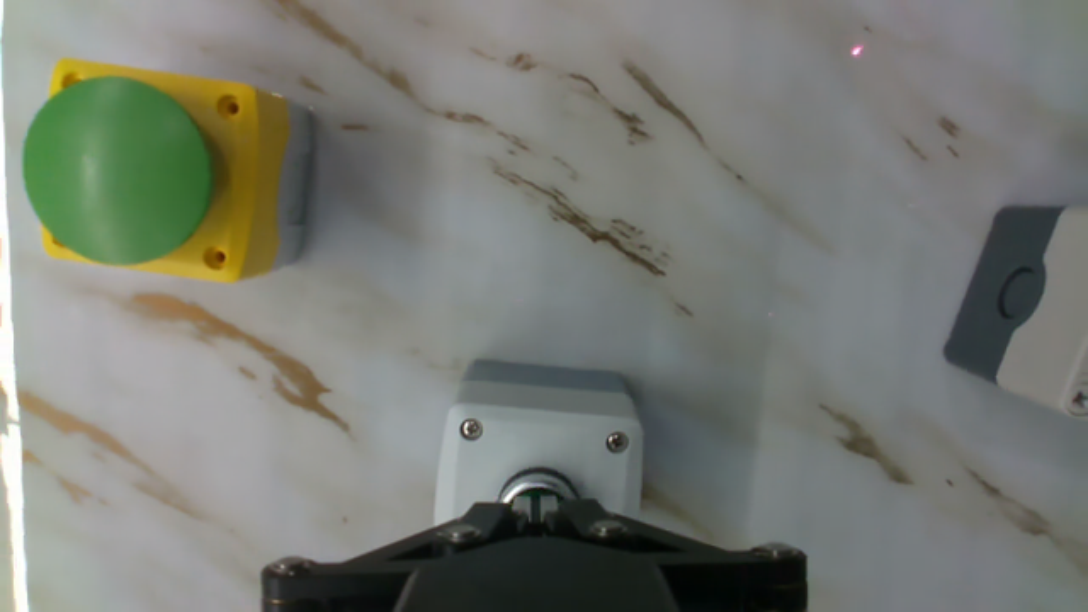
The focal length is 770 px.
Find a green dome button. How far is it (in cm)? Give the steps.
Pixel: (114, 152)
Edge pixels: (24, 170), (211, 170)
Apparent size = 211 − 24 = 187 px
Physical size ≈ 5.9 cm
Depth = focal length × physical size ÷ apparent size = 770 × 5.9 ÷ 187 = 24.3 cm
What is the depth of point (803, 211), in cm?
33.7
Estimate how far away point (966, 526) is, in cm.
35.7
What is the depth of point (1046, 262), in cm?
29.4
